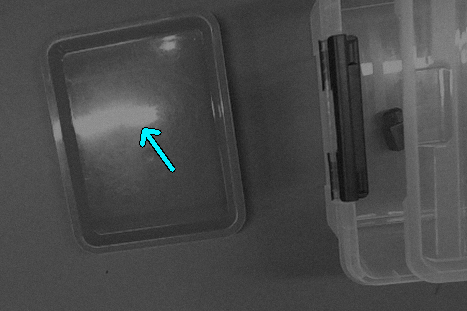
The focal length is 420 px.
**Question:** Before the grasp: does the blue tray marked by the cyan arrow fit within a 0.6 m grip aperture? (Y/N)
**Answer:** Y

